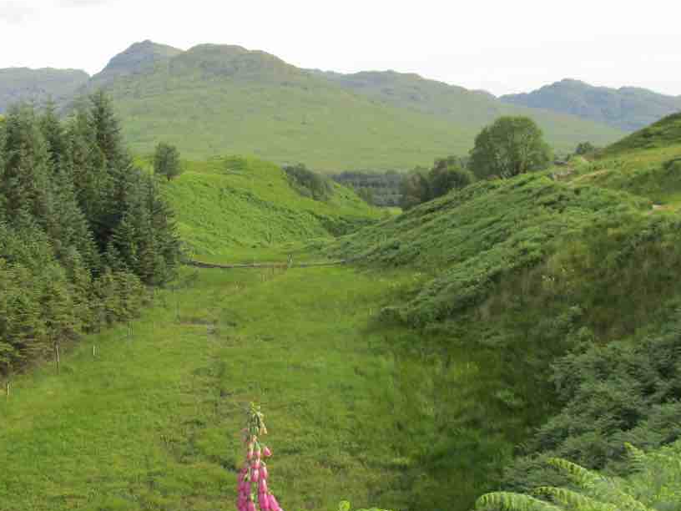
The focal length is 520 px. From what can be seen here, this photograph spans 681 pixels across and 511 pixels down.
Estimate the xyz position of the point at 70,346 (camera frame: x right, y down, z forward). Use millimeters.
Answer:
(-15668, 5309, 28749)

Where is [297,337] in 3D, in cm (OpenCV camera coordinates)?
(-239, 447, 2827)

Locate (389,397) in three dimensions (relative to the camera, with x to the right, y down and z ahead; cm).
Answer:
(183, 549, 2052)

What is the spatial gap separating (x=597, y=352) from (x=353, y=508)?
9126 mm

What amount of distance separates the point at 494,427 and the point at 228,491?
8.51 meters

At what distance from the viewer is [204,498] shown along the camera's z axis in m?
15.0

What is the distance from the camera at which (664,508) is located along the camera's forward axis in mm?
6215

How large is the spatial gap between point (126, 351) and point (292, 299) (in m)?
11.9

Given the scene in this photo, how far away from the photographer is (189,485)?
51.0 feet

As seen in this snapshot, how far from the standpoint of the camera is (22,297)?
25.4 meters

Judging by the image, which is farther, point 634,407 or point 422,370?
point 422,370

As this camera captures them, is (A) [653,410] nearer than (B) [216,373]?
Yes

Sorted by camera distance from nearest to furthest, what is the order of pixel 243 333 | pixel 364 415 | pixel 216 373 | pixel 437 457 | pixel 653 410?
pixel 653 410
pixel 437 457
pixel 364 415
pixel 216 373
pixel 243 333

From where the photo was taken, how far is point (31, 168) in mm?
32799

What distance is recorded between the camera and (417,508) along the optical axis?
46.3ft

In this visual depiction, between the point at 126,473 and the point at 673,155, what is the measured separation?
42.8 metres

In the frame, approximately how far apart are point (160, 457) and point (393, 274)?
23880 mm

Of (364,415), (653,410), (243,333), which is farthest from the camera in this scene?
(243,333)

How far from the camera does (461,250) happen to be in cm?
3603

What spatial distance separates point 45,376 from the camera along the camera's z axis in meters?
25.0

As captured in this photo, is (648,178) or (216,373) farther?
(648,178)

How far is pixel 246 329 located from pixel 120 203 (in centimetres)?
1648

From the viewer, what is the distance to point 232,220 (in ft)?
256
